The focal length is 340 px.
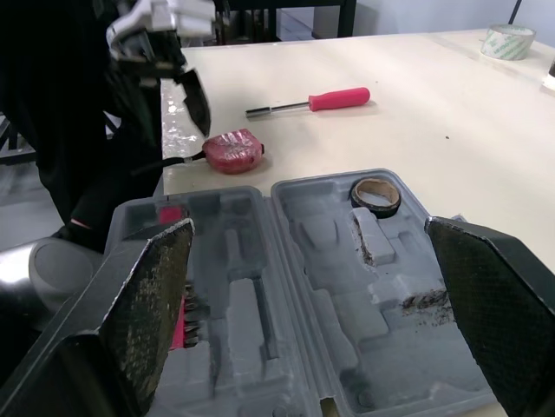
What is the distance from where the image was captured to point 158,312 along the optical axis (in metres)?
0.072

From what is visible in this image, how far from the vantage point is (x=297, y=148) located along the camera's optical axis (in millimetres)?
395

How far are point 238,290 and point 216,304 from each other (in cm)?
1.7

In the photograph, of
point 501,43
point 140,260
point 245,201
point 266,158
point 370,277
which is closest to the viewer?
point 140,260

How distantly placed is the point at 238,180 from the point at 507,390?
0.297 m

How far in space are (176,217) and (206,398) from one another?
141 mm

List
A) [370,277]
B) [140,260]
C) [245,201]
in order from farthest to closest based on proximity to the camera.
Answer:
[245,201] → [370,277] → [140,260]

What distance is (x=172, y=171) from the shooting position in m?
0.358

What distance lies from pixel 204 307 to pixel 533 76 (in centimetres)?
68.3

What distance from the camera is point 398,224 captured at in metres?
0.274

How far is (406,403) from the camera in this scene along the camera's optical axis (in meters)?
0.173

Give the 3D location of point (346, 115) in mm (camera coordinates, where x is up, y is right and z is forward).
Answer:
(131, 90, 456)

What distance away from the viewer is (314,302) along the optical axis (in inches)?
8.44

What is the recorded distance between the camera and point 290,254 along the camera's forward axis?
0.796 feet

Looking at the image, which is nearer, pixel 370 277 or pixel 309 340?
pixel 309 340

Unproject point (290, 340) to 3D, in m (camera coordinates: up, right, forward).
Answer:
(-0.072, 0.006, 0.195)

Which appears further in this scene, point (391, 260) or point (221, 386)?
point (391, 260)

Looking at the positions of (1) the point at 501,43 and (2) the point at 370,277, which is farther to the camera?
(1) the point at 501,43

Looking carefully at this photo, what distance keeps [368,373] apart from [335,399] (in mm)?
26

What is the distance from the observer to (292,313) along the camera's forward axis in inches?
8.15

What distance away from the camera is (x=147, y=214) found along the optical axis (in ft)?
0.922

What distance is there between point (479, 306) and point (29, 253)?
1.255 ft

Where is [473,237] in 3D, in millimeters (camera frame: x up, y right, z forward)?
(-5, 44, 77)
